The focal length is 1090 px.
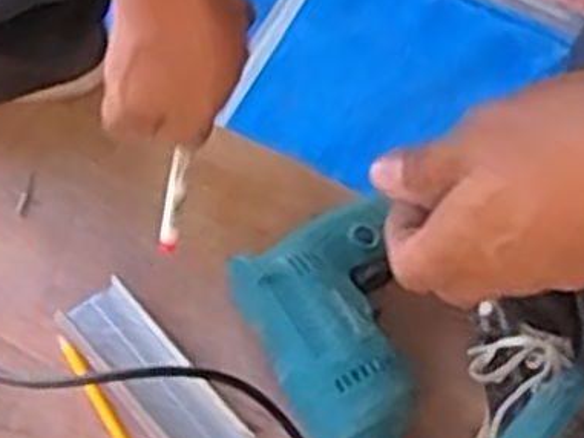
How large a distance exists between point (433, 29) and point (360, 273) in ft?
3.892

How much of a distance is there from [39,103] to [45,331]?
0.179 meters

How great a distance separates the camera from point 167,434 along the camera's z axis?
0.709 metres

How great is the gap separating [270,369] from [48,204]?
0.197m

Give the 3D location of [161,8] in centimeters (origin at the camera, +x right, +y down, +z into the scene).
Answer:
(-5.7, -9.1, 47.5)

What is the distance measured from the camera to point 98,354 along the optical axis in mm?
722

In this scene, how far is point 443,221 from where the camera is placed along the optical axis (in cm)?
45.0

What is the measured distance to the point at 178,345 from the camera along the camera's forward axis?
740 millimetres

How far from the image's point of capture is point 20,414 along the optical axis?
0.692m

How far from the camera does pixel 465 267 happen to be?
45.6cm

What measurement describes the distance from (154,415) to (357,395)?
0.443 ft

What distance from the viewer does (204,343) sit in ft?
2.440

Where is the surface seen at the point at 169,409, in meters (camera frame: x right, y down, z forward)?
(-0.081, 0.127, 0.721)

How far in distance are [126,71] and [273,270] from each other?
0.850 ft

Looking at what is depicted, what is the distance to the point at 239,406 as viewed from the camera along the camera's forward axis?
726 millimetres

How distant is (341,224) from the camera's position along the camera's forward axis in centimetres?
78.0

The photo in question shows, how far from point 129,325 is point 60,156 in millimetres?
142

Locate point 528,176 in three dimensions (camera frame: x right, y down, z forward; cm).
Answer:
(8.1, -1.4, 40.7)
